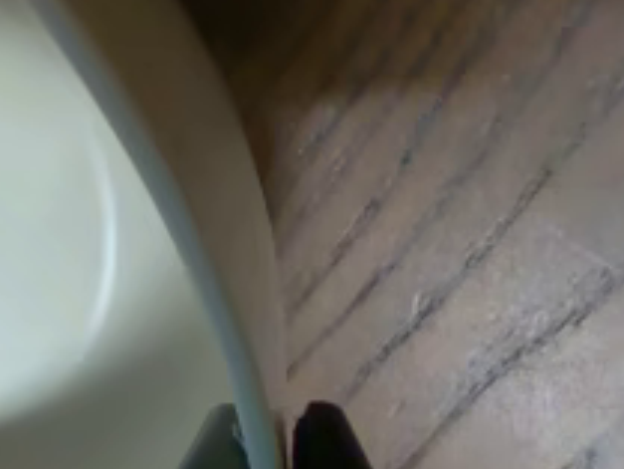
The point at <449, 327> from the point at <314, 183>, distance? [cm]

2.8 cm

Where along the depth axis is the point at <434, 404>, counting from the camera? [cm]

14.7 cm

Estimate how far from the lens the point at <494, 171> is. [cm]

13.1 cm

